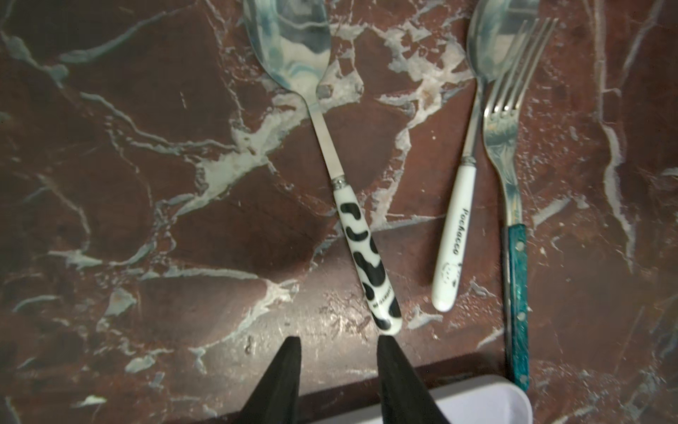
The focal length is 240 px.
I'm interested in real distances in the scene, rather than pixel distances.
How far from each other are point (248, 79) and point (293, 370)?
11.8 centimetres

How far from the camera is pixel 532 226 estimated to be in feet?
0.529

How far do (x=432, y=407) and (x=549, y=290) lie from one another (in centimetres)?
17.0

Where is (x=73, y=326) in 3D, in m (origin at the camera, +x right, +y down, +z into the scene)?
(-0.124, 0.051, 0.111)

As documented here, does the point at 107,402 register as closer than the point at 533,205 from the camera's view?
Yes

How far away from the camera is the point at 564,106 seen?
0.508ft

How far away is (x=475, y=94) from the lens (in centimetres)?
14.0

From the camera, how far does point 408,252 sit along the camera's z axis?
143 millimetres

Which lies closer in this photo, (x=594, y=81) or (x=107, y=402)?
(x=107, y=402)

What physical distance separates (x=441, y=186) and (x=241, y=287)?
0.411 feet

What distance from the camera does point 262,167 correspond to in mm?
120

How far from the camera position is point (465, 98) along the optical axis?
13.9cm

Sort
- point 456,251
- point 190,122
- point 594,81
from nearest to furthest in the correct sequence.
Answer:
point 190,122 → point 456,251 → point 594,81

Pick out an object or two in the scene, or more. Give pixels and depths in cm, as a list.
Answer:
- cow-patterned spoon (362, 238): 12.3 cm

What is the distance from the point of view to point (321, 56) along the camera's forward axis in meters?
0.111

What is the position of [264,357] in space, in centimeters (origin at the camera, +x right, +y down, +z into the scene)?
(-4.1, 7.6, 13.2)

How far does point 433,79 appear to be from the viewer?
133 millimetres

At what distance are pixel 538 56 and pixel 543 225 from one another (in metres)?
0.100
